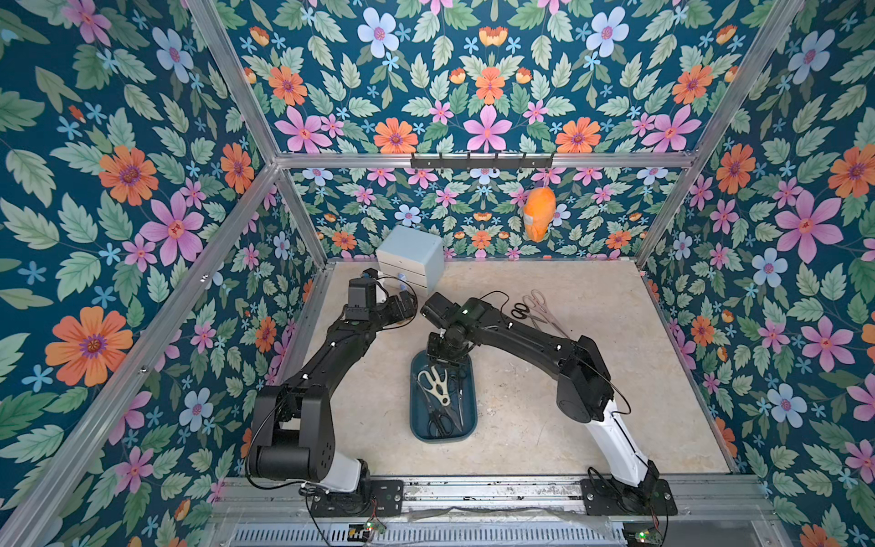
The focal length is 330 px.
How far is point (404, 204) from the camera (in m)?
1.091
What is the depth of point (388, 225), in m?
1.145
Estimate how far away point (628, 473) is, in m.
0.627
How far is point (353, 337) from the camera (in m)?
0.619
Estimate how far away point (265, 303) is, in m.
0.954
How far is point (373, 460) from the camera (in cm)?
81.9
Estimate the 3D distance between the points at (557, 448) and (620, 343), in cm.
38.5
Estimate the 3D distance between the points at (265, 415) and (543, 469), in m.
0.628
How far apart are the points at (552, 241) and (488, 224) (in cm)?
24.9
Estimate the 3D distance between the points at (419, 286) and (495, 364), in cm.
34.6
